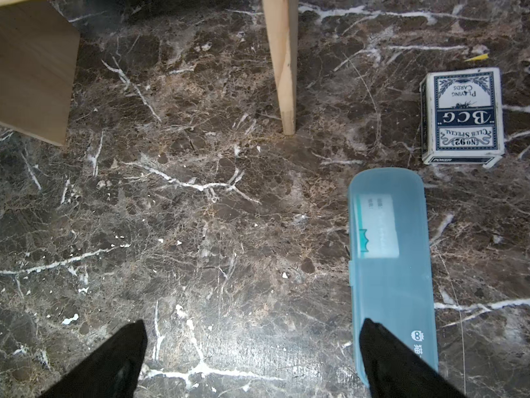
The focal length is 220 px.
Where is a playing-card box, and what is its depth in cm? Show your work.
Location: (462, 117)
Endpoints: (463, 70), (463, 163)
Span in the image = 163 - 70 = 93 px
Actual span ≈ 9.5 cm
Distance from the camera = focal length * actual span / span in the image = 220 * 9.5 / 93 = 22.5 cm
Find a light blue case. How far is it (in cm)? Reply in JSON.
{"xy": [388, 262], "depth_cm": 23.4}
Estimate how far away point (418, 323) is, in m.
0.224
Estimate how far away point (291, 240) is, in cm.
27.8
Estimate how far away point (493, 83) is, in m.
0.233
